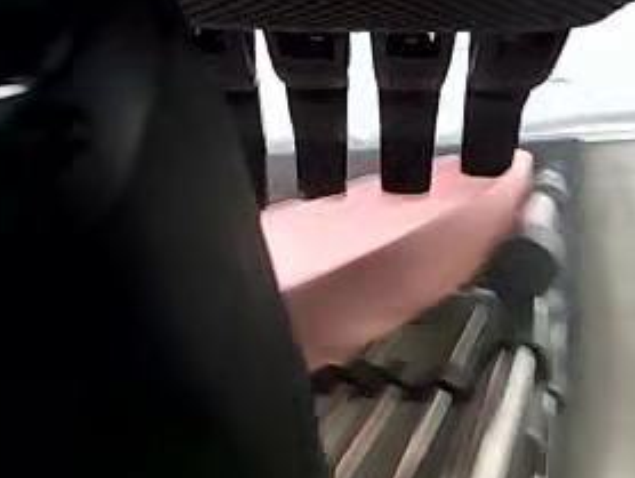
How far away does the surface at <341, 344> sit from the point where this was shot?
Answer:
~13.6 cm.
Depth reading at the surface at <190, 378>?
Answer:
~6.1 cm.
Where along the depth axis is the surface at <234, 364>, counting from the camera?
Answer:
~6.4 cm.
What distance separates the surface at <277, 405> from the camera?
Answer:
~6.9 cm.
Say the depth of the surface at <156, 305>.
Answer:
~5.7 cm.
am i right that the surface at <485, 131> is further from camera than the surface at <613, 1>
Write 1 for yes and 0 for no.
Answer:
1
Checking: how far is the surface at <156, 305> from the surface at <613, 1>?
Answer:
~5.5 cm.
